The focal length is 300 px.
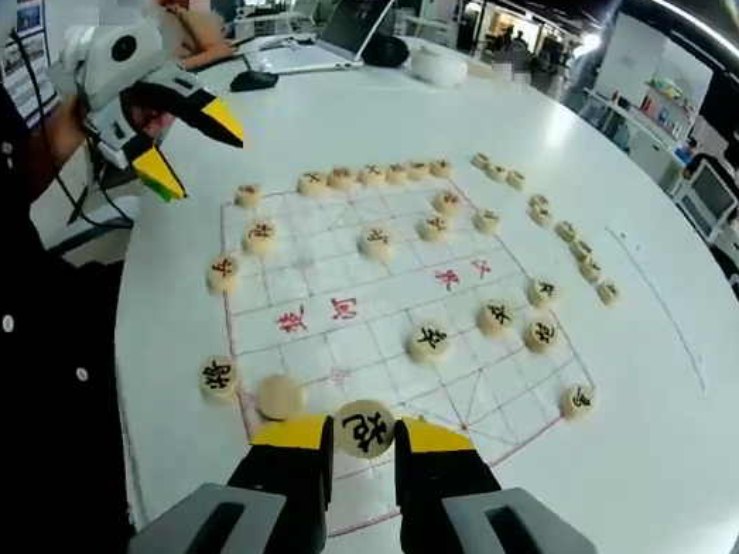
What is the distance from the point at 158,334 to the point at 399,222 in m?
0.22

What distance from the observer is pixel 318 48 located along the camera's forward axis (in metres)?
0.71

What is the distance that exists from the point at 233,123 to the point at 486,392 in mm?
264

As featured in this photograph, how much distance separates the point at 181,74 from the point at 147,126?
56 millimetres

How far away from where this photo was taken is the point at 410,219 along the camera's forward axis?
0.883 ft

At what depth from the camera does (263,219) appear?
251 mm

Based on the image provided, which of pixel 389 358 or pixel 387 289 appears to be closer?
pixel 389 358

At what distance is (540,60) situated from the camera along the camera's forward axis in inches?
132.15

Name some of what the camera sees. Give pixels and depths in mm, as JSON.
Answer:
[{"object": "chessboard", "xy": [328, 325], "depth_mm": 196}]

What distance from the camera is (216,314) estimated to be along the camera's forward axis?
0.19 meters

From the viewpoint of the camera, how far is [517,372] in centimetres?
18.7

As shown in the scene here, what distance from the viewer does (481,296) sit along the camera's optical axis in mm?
225

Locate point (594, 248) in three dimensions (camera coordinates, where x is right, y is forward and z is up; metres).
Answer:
(0.273, 0.286, 0.035)

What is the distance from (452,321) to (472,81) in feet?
2.62

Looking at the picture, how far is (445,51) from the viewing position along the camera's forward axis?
55.2 cm

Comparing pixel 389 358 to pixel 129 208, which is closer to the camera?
pixel 389 358

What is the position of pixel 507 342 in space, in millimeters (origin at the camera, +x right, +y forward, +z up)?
(103, 201, -49)

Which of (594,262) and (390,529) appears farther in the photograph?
(594,262)
